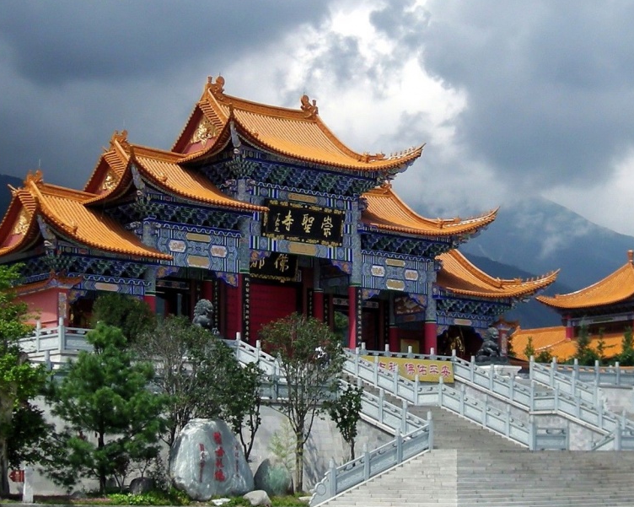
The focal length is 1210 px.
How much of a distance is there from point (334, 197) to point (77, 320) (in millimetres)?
10032

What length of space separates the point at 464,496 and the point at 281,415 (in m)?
7.07

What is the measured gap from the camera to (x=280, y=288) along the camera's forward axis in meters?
41.8

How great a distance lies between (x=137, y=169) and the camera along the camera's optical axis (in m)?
36.2

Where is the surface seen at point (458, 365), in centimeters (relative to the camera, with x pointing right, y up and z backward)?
(433, -343, -3707)

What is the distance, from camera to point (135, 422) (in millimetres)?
25187

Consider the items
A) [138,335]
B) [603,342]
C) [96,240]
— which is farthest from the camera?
[603,342]

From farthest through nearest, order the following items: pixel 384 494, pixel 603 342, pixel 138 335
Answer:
pixel 603 342, pixel 138 335, pixel 384 494

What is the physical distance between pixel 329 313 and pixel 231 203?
689 centimetres

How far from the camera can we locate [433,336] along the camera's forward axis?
43.8 metres

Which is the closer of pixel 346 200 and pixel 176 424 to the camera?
pixel 176 424

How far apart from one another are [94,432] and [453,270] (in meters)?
23.9

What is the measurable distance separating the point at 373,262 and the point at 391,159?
3.70 metres

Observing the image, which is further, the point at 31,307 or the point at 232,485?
the point at 31,307

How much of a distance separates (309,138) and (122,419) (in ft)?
68.5

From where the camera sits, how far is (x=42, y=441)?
25.0 metres

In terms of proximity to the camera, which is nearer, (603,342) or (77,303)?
(77,303)

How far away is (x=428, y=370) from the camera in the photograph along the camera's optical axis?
3743 cm

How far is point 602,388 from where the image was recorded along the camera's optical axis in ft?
122

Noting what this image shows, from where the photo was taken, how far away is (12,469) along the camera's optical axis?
2524 cm

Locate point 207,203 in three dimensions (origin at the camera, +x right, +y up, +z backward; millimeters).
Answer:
(-3389, 1549, -37703)

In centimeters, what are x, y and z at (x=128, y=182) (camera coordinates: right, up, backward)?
(-575, 217, -3714)

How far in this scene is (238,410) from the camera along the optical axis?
87.6 feet
